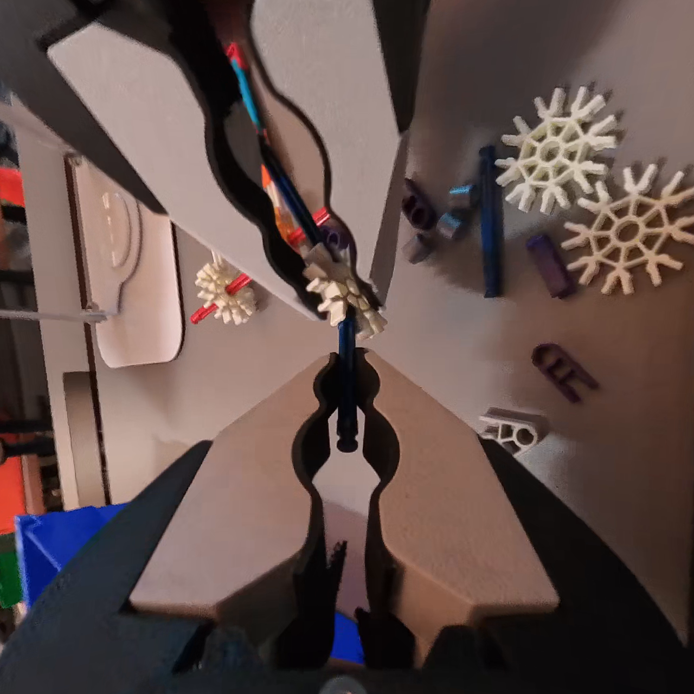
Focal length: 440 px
The depth at point column 249, row 535 is 7.0 centimetres.
The depth at point column 212, row 294 is 24.7 centimetres.
The depth at point column 29, row 27 is 9.7 centimetres.
